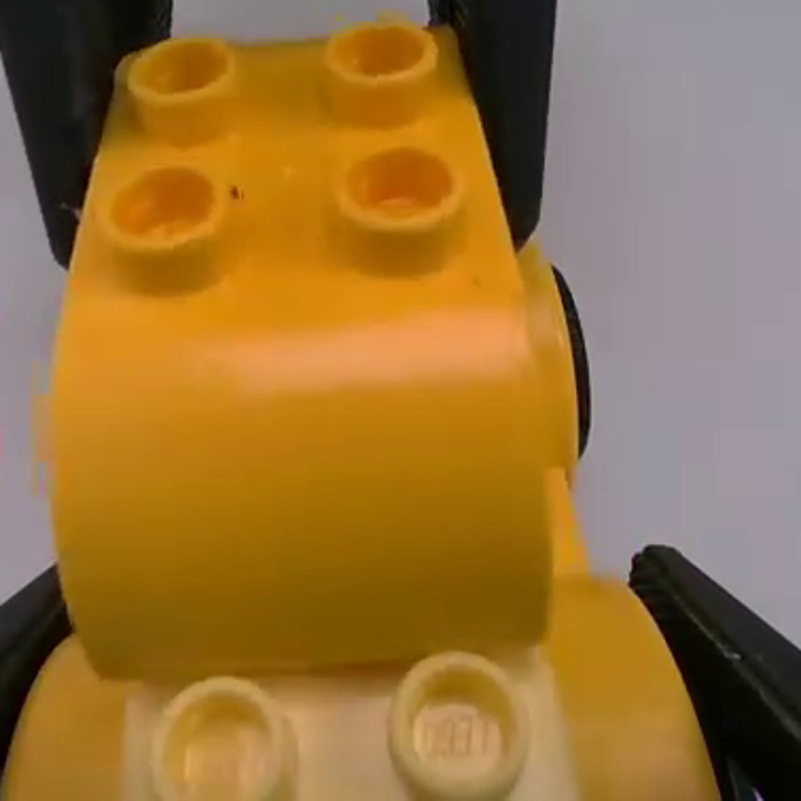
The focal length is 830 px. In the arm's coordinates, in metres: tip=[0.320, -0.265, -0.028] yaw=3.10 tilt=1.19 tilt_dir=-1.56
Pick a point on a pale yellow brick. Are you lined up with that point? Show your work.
Pale yellow brick: pixel (344, 766)
Going straight down, the gripper lands at: (365, 600)
Gap right in the picture ≈ 0.001 m
Gap up in the picture ≈ -0.023 m
Picture right, in the arm's axes = (cos(yaw), sin(yaw)) = (cos(3.10), sin(3.10)) = (-0.999, 0.042)
Picture up, in the arm's axes = (-sin(yaw), cos(yaw)) = (-0.042, -0.999)
Move = gap right · picture right + gap up · picture up = 0.001 · (-0.999, 0.042) + (-0.023) · (-0.042, -0.999) = (0.000, 0.023) m
Goal = tip + move = (0.320, -0.265) + (0.000, 0.023) = (0.320, -0.242) m
Length of the move = √(0.000² + 0.023²) = 0.023 m
Lined up (within 0.02 m)? 0.023 ≥ 0.02, so no
